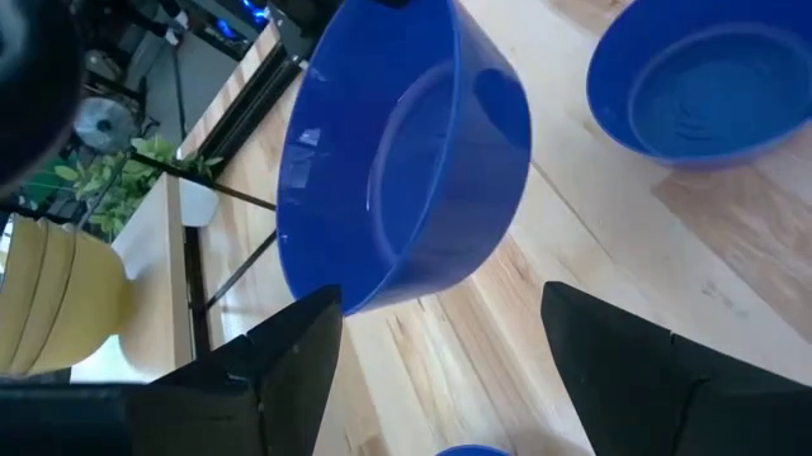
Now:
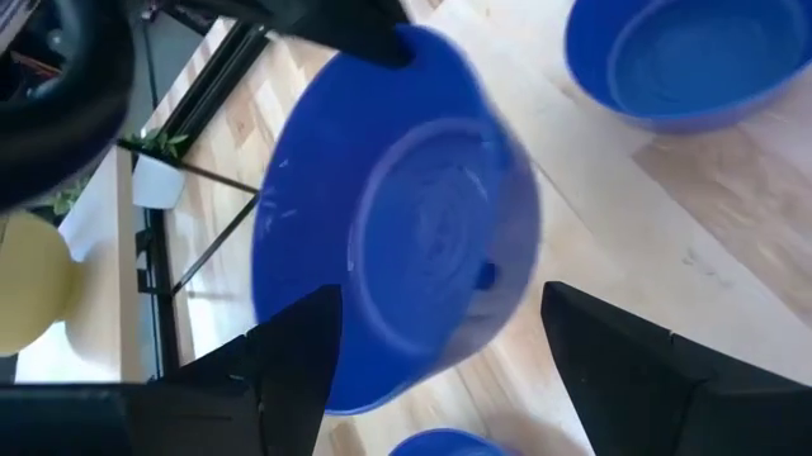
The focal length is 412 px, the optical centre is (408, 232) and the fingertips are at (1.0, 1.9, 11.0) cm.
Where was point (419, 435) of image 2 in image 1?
[450, 450]
